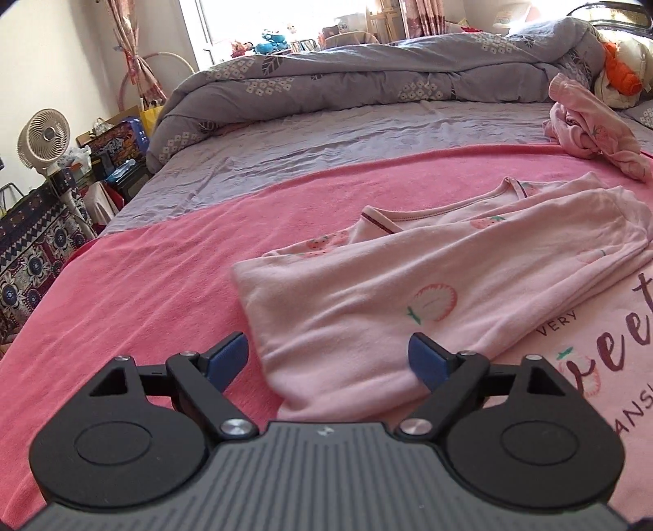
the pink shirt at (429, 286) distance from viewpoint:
7.3 inches.
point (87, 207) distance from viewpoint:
48.1 inches.
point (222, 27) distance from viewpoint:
85.7 inches.
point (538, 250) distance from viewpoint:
7.8 inches.
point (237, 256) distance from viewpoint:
11.2 inches.
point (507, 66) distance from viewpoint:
27.0 inches.
